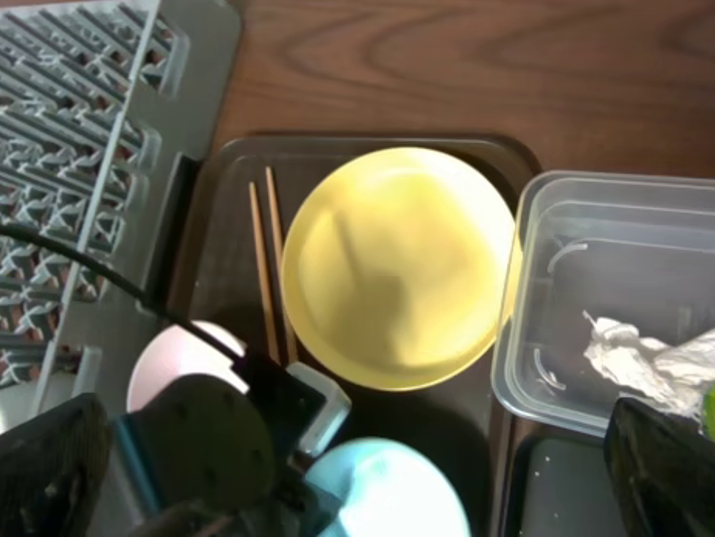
how far forward must the claw go to be level with the round yellow plate at pixel x=402, y=228
Give it in mm. A rough figure will do. roughly 304 mm
What is the distance that the fingertips are from the black tray at pixel x=456, y=430? Give it in mm. A rough figure will do. roughly 285 mm
In the left-right direction, how far is the round yellow plate at pixel x=402, y=228 from the fingers? Give it in mm. A rough figure will do. right by 39 mm
